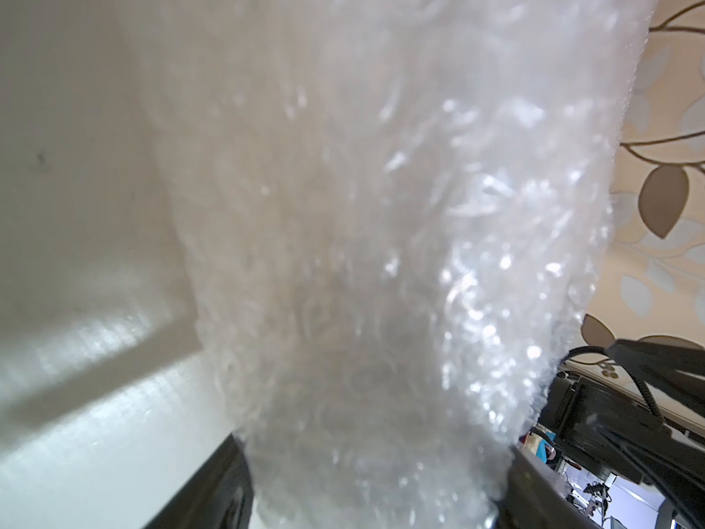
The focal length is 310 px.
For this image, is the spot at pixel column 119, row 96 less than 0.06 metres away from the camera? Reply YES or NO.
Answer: NO.
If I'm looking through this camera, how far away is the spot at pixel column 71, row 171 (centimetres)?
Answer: 7.5
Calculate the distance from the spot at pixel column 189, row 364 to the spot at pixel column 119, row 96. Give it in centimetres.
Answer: 7.6
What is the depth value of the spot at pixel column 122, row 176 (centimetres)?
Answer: 8.2
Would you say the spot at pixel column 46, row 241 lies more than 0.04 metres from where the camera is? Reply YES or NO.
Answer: YES.
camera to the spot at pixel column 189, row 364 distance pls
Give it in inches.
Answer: 4.3
